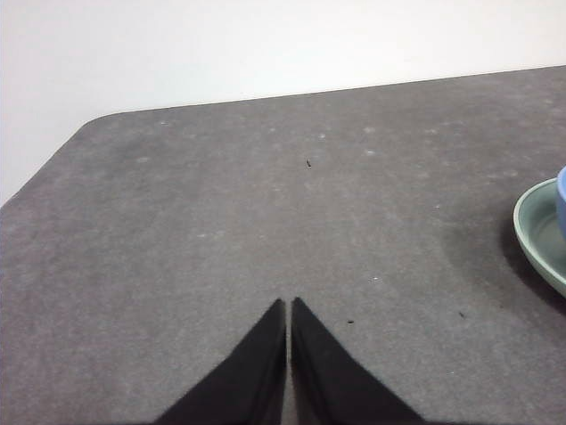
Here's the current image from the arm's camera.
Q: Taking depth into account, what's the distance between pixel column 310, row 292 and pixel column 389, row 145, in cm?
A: Approx. 26.9 cm
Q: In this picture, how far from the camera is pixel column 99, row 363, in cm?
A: Approx. 25.9 cm
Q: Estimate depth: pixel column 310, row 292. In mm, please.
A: Approx. 295 mm
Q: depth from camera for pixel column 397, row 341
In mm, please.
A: Approx. 252 mm
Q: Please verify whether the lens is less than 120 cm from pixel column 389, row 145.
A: Yep
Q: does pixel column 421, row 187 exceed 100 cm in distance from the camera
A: Nope
